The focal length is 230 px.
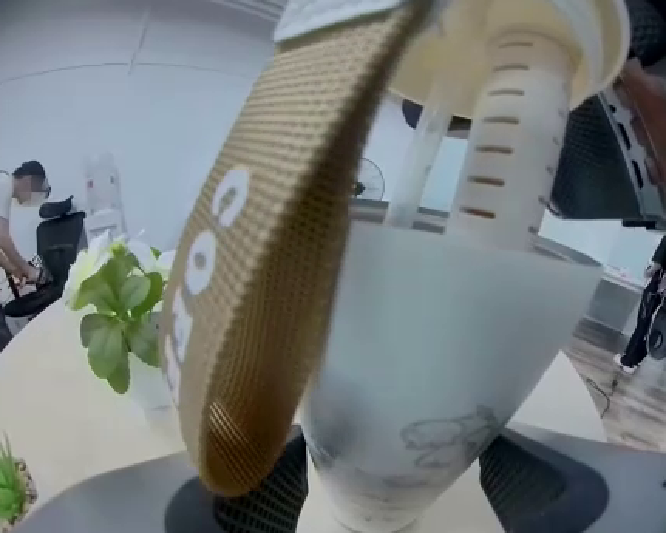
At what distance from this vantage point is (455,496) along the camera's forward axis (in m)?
0.093

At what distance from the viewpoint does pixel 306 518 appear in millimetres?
94

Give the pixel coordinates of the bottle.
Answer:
[428,339]

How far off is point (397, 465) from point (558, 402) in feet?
0.861

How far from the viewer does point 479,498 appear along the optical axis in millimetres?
86

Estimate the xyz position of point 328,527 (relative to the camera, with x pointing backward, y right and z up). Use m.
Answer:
(-0.087, -0.014, -0.149)

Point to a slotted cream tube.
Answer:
(513,122)

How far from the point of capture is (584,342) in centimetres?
146.8

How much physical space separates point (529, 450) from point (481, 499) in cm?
12.4

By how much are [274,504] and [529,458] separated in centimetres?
7.7

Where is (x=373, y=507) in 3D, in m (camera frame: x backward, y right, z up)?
(-0.055, 0.009, -0.084)

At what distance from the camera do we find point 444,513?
0.274 ft

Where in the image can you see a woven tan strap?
(274,232)

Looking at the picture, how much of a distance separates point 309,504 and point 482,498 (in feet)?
0.388

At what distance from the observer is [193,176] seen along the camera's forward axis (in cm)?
218.0

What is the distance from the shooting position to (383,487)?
0.158ft

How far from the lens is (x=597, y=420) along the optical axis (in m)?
0.105
